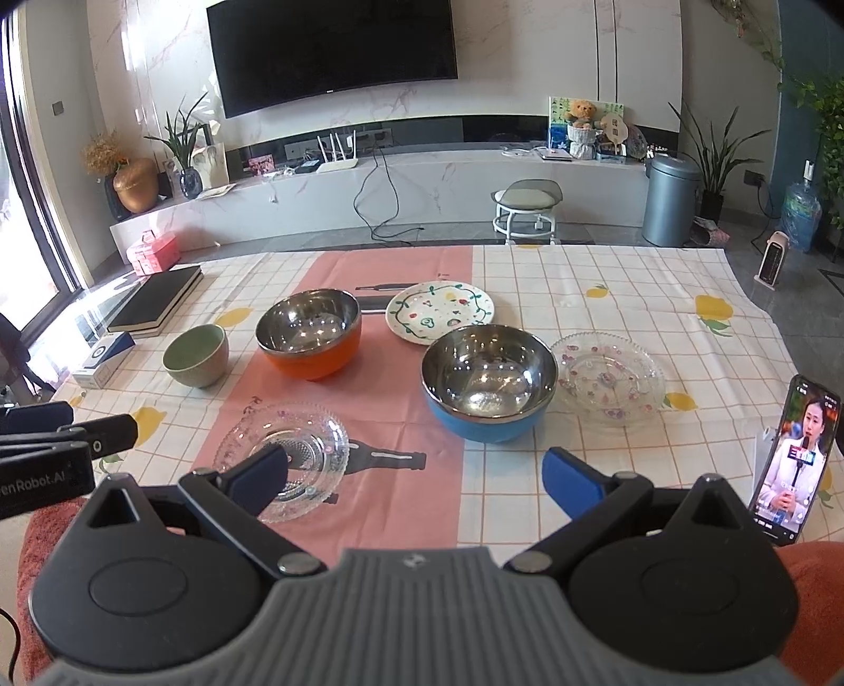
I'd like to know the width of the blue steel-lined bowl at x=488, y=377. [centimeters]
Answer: 12.2
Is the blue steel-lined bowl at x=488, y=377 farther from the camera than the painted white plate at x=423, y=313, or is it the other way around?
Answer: painted white plate
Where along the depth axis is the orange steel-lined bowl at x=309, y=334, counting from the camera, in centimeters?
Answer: 47.7
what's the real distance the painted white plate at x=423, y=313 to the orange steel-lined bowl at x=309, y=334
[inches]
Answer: 6.3
